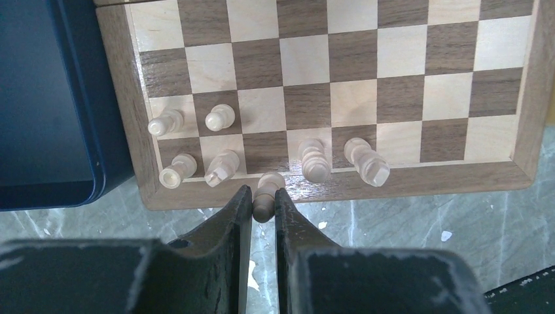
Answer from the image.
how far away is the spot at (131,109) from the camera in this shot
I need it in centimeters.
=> approximately 19 cm
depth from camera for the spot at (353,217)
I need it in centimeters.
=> approximately 24 cm
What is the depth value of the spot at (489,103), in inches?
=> approximately 7 in
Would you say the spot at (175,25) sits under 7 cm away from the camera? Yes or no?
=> no
